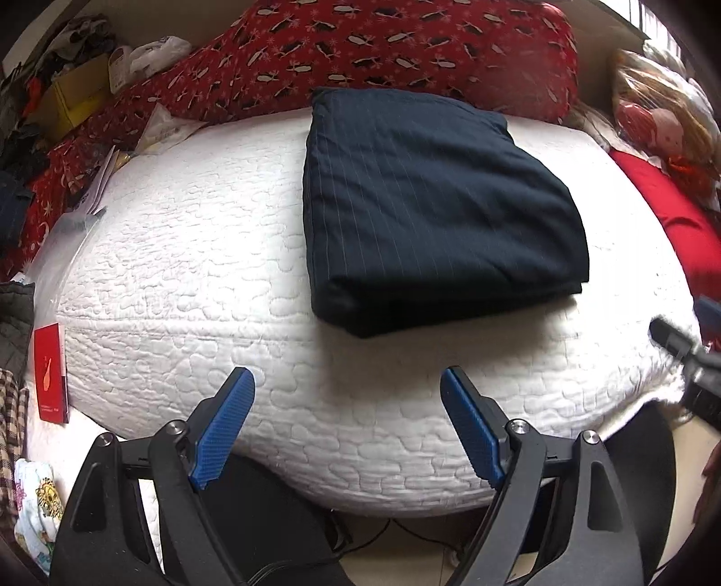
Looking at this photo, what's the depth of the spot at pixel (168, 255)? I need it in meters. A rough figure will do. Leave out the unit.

0.24

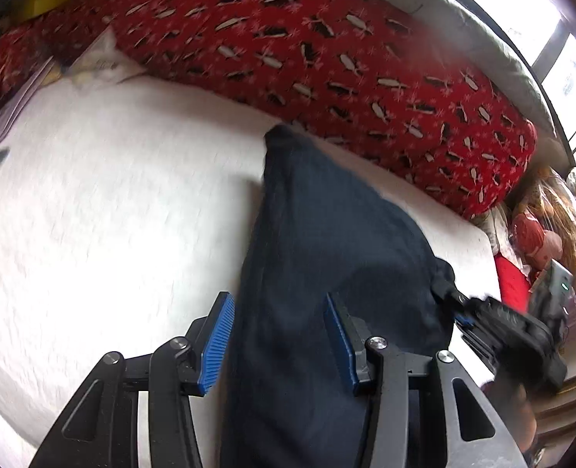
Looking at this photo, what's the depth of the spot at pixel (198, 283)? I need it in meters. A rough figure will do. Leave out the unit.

0.19

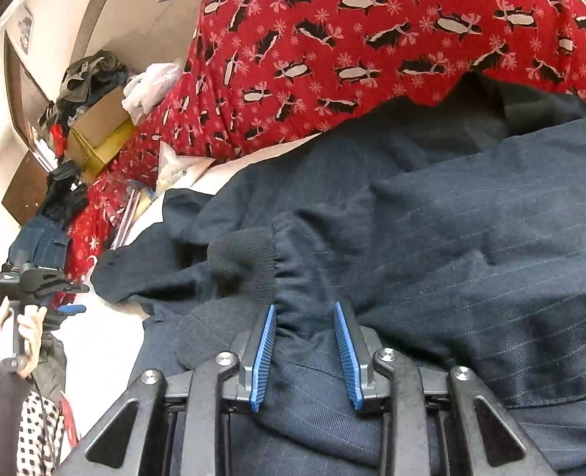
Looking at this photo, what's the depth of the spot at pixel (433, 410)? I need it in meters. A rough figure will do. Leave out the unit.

0.06

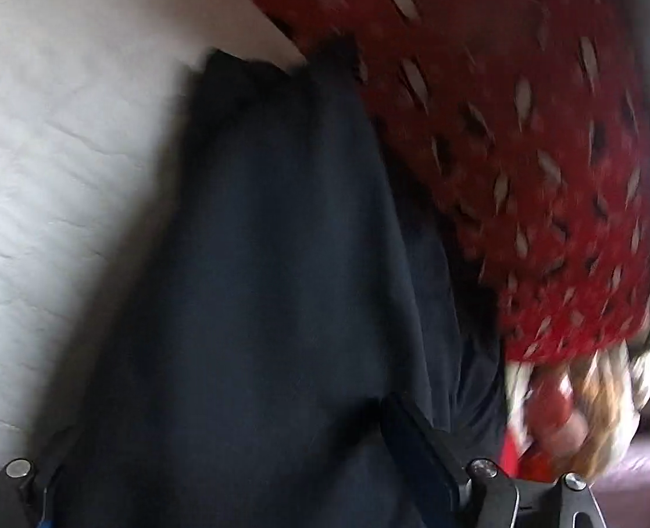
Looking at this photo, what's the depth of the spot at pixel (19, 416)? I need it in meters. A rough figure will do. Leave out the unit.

0.06

